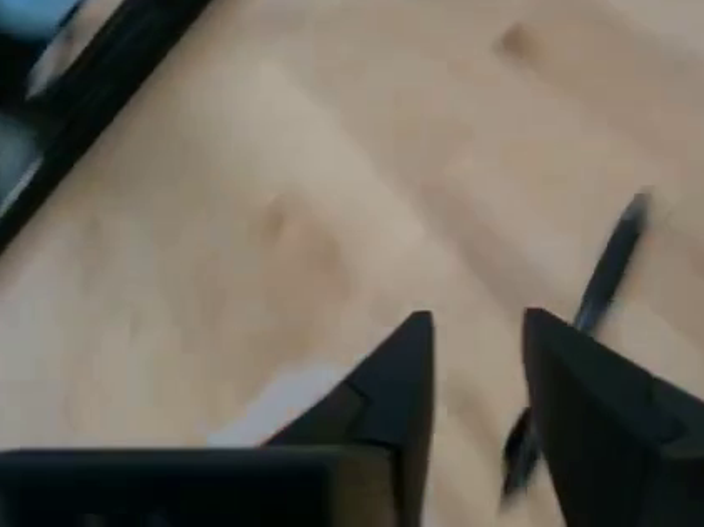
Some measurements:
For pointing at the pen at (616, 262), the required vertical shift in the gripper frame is down.
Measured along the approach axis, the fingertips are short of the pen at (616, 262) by 4.9in.
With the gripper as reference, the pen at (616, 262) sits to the right.
